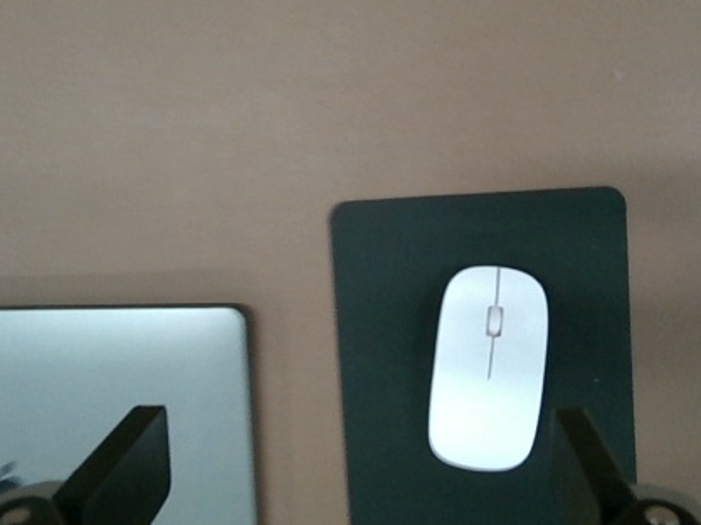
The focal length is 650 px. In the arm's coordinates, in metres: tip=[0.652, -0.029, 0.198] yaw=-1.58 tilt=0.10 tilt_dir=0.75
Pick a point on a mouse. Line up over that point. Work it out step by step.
Mouse: at (486, 389)
Going straight down, the gripper lands at: (407, 300)
Error right in the picture ≈ 0.041 m
Error up in the picture ≈ -0.045 m
Picture right, in the arm's axes = (cos(yaw), sin(yaw)) = (cos(-1.58), sin(-1.58)) = (-0.009, -1.000)
Picture up, in the arm's axes = (-sin(yaw), cos(yaw)) = (1.000, -0.009)
Move = error right · picture right + error up · picture up = 0.041 · (-0.009, -1.000) + (-0.045) · (1.000, -0.009) = (-0.045, -0.041) m
Target = tip + move = (0.652, -0.029) + (-0.045, -0.041) = (0.607, -0.070) m
Distance to move = √((-0.045)² + (-0.041)²) = 0.061 m
Lined up before moving (within 0.02 m)? 0.061 ≥ 0.02, so no
